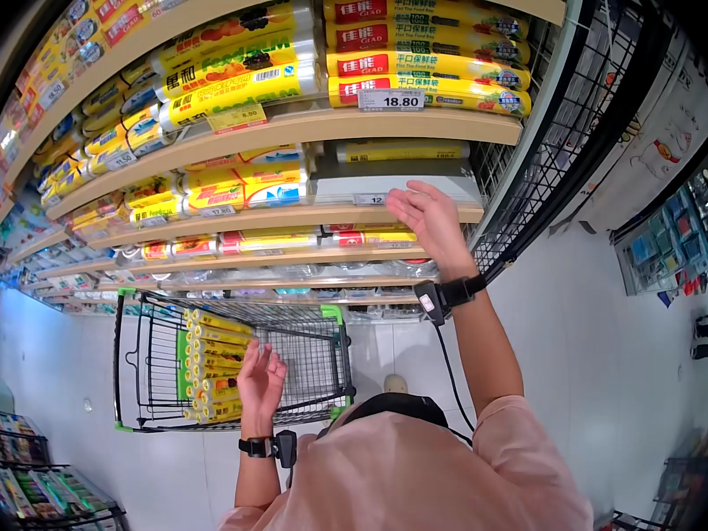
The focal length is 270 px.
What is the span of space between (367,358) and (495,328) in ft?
4.021

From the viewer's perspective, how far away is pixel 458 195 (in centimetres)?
55.4

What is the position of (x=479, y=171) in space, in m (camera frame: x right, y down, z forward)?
(0.299, -0.229, 0.581)

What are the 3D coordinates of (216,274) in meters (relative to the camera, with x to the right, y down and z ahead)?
(-0.539, 0.030, 0.976)

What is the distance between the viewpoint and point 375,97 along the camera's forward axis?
32.3 centimetres

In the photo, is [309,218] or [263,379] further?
[309,218]

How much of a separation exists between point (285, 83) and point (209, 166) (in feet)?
1.052

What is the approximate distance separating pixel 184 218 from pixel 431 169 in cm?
59.2

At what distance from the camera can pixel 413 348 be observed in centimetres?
146.9

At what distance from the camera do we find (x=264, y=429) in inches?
15.69

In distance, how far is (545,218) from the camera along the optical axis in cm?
52.9

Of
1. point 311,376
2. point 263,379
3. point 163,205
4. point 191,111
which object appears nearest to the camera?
point 191,111

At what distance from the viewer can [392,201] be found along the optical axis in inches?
17.19

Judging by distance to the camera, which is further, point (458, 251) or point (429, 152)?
point (429, 152)

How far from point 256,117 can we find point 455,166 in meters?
0.452

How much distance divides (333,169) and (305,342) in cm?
74.7

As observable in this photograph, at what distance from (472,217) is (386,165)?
0.226 m

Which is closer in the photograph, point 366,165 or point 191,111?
point 191,111

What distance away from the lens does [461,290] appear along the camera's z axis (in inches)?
14.51

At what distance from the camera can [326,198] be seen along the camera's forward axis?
550mm

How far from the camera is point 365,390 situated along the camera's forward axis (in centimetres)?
138.5

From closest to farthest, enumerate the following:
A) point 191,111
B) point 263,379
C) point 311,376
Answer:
point 191,111 < point 263,379 < point 311,376

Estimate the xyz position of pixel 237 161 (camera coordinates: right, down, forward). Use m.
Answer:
(-0.242, -0.220, 0.509)
